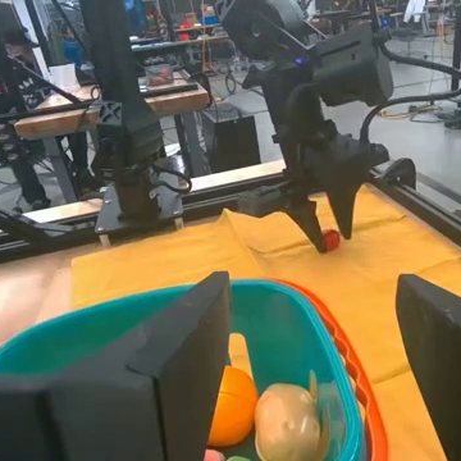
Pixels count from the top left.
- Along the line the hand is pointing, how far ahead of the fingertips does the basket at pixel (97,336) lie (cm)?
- Roughly 14.6 centimetres.
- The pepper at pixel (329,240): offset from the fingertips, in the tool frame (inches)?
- The hand-frame displacement from the fingertips to the pepper at pixel (329,240) is 2.0 inches to the right, 5.3 inches down and 14.4 inches forward.
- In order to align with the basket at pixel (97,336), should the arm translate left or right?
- My answer: left.
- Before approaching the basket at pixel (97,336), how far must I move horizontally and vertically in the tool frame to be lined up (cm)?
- The gripper should go 13.5 centimetres to the left and 11.5 centimetres down.
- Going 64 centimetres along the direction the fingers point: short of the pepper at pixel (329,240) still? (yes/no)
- No
